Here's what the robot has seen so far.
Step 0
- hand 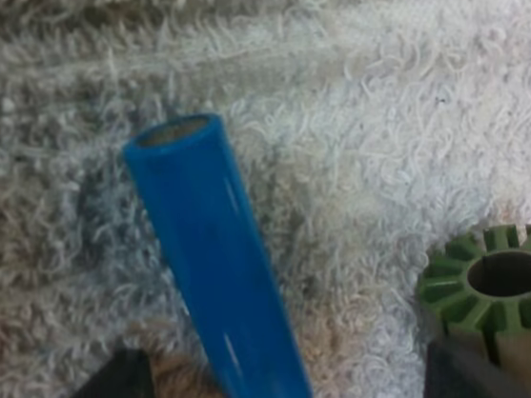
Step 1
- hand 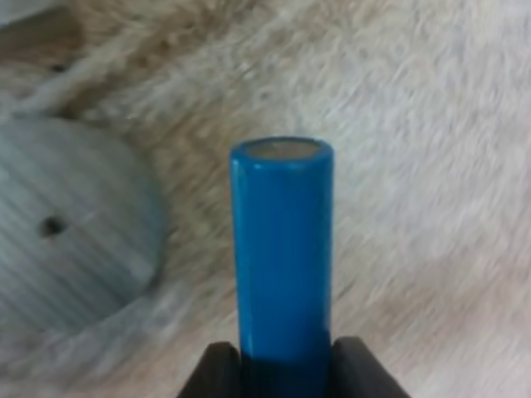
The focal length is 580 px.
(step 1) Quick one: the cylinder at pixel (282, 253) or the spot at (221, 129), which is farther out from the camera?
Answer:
the spot at (221, 129)
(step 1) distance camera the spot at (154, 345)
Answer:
about 0.166 m
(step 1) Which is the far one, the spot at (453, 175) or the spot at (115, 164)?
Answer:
the spot at (453, 175)
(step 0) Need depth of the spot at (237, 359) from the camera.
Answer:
about 0.113 m
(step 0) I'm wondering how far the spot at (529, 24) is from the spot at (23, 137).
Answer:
about 0.118 m
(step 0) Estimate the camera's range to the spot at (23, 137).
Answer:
about 0.097 m
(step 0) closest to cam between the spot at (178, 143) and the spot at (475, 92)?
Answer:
the spot at (178, 143)
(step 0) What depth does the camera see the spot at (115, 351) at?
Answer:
about 0.115 m
